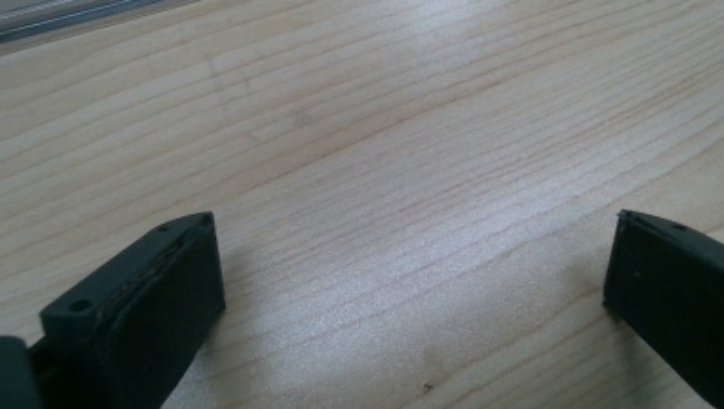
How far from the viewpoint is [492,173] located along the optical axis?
0.111 meters

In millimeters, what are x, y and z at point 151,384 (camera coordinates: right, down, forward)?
(-35, 30, 66)

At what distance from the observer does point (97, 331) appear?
5.5 centimetres

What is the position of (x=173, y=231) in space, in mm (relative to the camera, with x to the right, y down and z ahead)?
(-36, 5, 76)

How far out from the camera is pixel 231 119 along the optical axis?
0.403ft

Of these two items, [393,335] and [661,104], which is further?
[661,104]

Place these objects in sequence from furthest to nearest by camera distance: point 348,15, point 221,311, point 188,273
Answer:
point 348,15 > point 221,311 > point 188,273

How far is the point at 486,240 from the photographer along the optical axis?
10.3 centimetres

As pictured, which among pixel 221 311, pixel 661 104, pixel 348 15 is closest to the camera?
pixel 221 311

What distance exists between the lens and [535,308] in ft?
0.310

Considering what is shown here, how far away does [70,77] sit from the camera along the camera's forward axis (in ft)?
0.434

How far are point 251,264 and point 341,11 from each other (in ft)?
0.317

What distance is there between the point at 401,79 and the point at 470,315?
0.076m

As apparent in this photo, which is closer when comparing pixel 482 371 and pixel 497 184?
pixel 482 371

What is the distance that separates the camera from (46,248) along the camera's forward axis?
106 mm

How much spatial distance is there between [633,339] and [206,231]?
0.325ft

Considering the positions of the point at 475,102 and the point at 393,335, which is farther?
the point at 475,102

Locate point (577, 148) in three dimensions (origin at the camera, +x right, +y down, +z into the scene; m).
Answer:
(0.063, -0.017, 0.114)

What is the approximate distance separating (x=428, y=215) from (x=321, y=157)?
0.035 metres

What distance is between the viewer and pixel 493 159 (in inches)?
4.46

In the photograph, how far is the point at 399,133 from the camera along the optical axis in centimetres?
11.8

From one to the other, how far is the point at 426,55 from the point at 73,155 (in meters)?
0.114

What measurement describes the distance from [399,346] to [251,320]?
0.118 feet
